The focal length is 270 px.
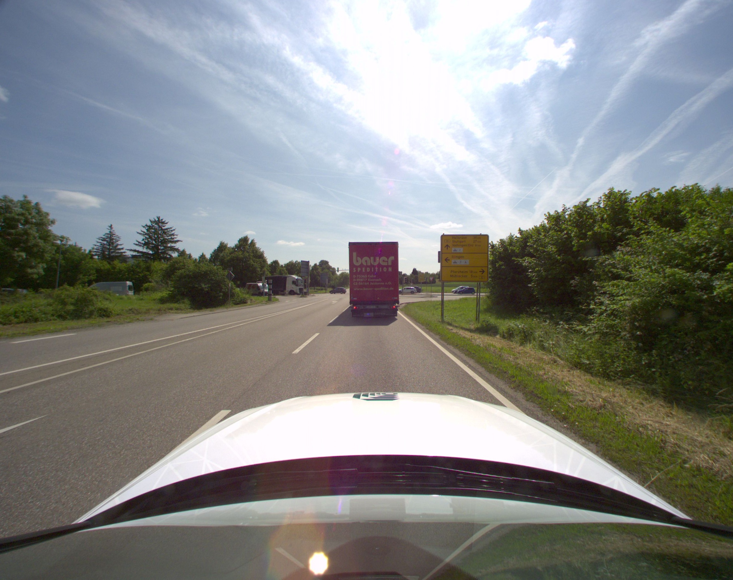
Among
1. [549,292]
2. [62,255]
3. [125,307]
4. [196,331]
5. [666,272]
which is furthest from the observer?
[62,255]

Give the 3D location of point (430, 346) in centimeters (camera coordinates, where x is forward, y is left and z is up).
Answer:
(715, -154, -149)

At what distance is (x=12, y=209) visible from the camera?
2011 cm

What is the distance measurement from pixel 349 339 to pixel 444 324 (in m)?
4.31

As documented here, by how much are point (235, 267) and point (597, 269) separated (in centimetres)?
4442

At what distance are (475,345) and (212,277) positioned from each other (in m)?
27.9

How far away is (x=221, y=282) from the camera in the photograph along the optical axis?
27829 millimetres

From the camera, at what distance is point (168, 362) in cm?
581

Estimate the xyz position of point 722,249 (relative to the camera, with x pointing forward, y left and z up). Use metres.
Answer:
(5.03, -6.43, 0.70)

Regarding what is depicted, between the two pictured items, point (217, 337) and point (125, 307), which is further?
point (125, 307)

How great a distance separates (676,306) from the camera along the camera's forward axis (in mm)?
5413

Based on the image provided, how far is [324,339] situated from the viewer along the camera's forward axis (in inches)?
334

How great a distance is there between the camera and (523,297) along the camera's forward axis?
1441 centimetres

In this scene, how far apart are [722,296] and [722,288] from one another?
1.20 ft

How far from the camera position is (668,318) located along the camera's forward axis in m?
5.29

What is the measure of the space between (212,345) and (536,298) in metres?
14.1

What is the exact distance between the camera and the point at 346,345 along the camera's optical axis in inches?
291

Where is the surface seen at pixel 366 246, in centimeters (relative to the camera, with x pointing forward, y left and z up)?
(1410, 24, 212)

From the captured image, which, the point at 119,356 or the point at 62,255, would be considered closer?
the point at 119,356

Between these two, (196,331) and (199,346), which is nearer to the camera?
(199,346)

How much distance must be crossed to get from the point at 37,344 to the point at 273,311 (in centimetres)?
1150

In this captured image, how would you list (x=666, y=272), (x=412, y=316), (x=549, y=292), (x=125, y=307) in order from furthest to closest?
(x=125, y=307)
(x=412, y=316)
(x=549, y=292)
(x=666, y=272)

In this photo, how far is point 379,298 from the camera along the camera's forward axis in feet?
46.2
